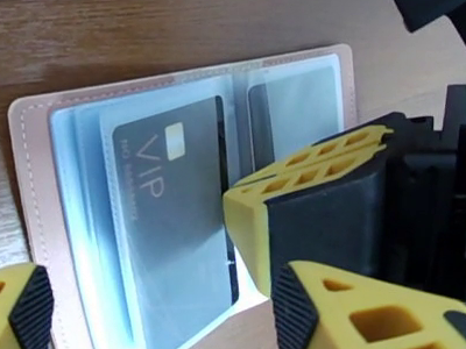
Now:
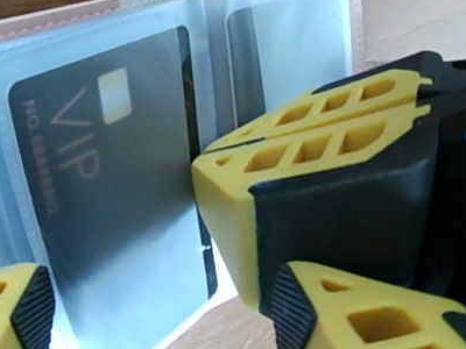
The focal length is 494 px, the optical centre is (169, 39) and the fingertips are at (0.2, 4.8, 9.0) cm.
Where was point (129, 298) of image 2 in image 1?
[176, 291]
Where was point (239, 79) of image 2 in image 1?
[256, 137]
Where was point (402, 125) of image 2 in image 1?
[366, 156]
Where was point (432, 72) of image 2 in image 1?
[395, 125]
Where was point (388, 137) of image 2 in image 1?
[356, 163]
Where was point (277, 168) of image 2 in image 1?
[283, 188]
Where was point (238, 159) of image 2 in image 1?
[256, 188]
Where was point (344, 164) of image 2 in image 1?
[326, 181]
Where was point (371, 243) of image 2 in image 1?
[344, 231]
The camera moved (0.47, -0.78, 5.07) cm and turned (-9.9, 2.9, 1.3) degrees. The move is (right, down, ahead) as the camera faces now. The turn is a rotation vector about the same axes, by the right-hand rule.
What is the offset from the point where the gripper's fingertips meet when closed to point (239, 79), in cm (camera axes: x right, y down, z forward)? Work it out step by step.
Same point in image 1: (256, 137)
Lens distortion: small, but there's too little parallax to triangulate reliably
Depth by eye ~ 13.7 cm
Right of the camera = (x - centre x) * depth / focal length = (239 - 169) * 13.7 / 494 = 1.9 cm
Down from the camera = (y - centre y) * depth / focal length = (79 - 39) * 13.7 / 494 = 1.1 cm
From the fingertips = (right, down, depth) - fingertips = (1.9, 1.1, 13.7) - (0.2, 4.8, 9.0) = (1.7, -3.7, 4.7) cm
Between the fingers? no
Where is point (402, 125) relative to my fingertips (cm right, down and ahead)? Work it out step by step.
Same point in image 1: (366, 156)
Lens distortion: small
Corrected for the turn = (366, 156) rotated by (9.9, -2.9, -1.3) degrees = (335, 63)
Parallax in x = 335 - 402 = -67 px
Pixels from centre = 335 - 169 = 166 px
Depth = (focal length * move right - pixels from centre * move ahead) / parallax = (494 * 0.47 - 166 * 5.07) / (-67) = (232.18 - 841.62) / (-67) = -609.44 / (-67) = 9.1 cm
Right of the camera ~ 4.8 cm
Down from the camera ~ 1.8 cm
From the fingertips = (right, down, depth) - fingertips = (4.8, 1.8, 9.1) - (0.2, 4.8, 9.0) = (4.6, -3.0, 0.1) cm
Between the fingers? no
